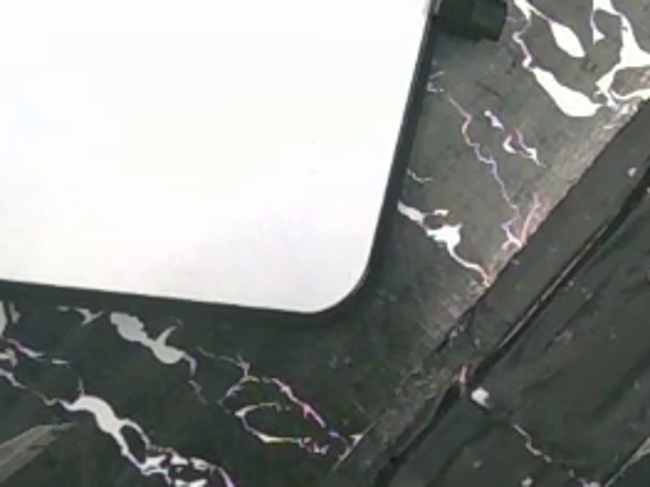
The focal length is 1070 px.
* **the spot at pixel <638, 245> depth from viewpoint:** 37.8 centimeters.
* **range the spot at pixel <638, 245> to the spot at pixel <604, 147>:** 3.8 centimeters.
* **the spot at pixel <604, 147> depth from viewpoint:** 37.4 centimeters.
* **more remote of the spot at pixel <258, 253> and the spot at pixel <443, 409>:** The spot at pixel <443, 409>.
* **the spot at pixel <537, 438> depth (from camera):** 38.6 centimeters.
* **the spot at pixel <443, 409> to the spot at pixel <579, 122> dist:** 11.3 centimeters.
